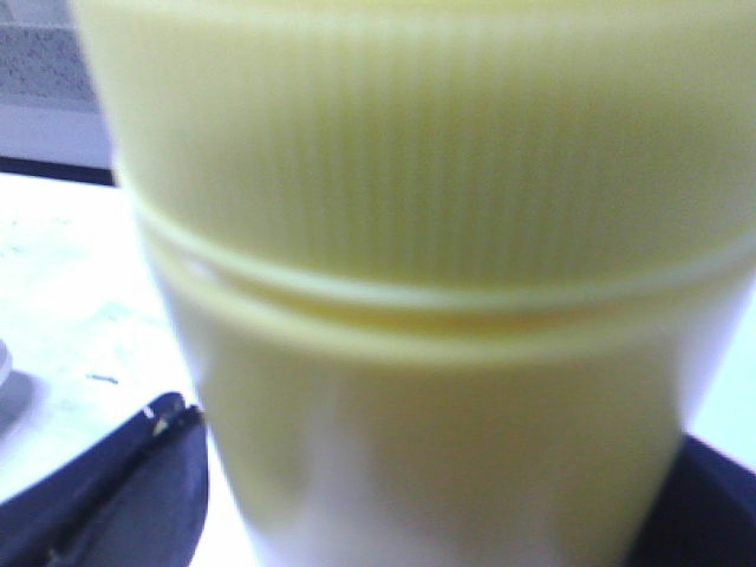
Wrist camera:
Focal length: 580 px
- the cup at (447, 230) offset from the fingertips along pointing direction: 2.2 centimeters
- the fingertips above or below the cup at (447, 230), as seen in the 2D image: below
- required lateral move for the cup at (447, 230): right
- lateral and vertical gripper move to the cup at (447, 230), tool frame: right by 1.2 centimeters, up by 3.5 centimeters
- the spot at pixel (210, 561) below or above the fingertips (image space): below
